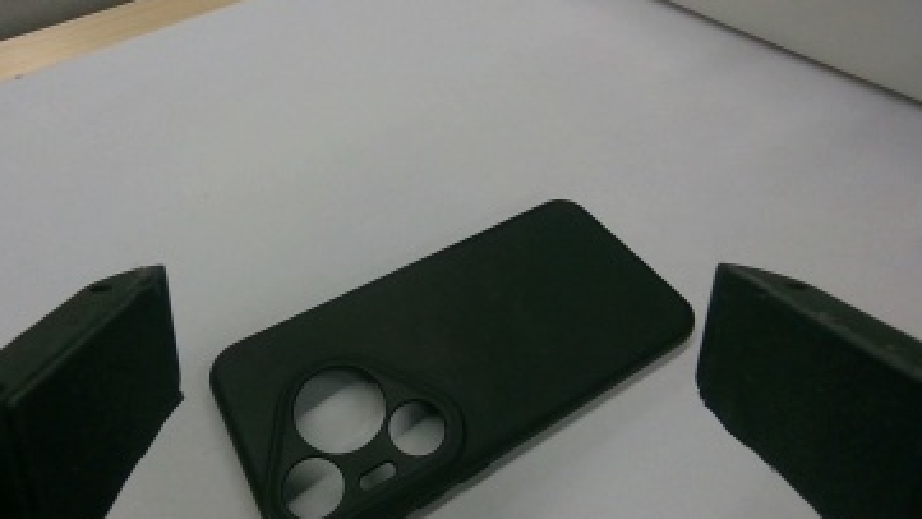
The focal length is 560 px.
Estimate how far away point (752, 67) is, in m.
0.333
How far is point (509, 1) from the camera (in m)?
0.390
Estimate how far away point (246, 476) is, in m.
0.164
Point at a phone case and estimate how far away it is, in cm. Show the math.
Location: (453, 351)
Opposite edges: (244, 467), (661, 279)
Size in pixels = sqrt((661 - 244)^2 + (467 - 279)^2) = 457 px
True size ≈ 16.5 cm
Depth = focal length * true size / size in pixels = 560 * 16.5 / 457 = 20.2 cm
